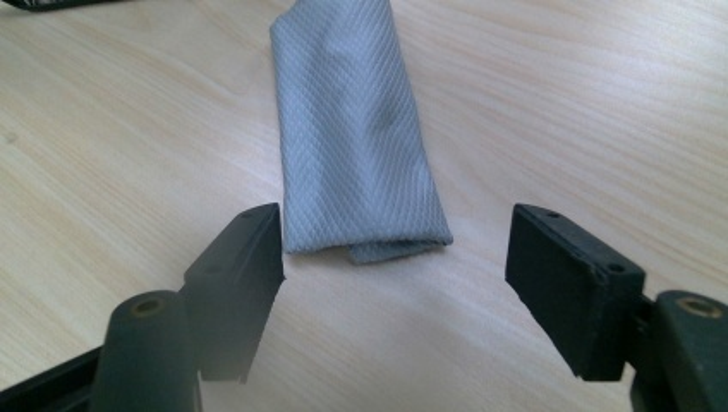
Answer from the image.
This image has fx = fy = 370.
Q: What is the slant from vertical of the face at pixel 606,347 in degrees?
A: 52 degrees
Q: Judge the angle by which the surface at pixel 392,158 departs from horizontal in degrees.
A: 27 degrees
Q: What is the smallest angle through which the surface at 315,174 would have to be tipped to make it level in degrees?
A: 28 degrees
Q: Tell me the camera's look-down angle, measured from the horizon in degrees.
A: 69 degrees
